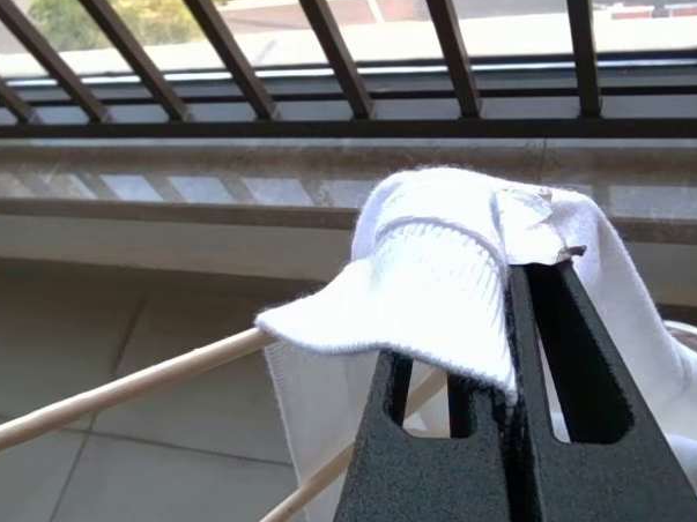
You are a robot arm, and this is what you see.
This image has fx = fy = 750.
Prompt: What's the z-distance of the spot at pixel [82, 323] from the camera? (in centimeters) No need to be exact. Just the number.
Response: 136

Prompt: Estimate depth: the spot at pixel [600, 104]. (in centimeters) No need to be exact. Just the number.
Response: 75

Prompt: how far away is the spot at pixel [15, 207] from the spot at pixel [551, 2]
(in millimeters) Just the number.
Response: 826

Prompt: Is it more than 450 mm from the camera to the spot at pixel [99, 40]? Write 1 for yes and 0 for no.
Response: 1

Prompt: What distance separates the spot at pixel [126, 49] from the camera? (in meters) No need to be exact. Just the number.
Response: 0.98

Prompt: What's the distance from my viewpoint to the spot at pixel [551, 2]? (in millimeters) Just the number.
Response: 751

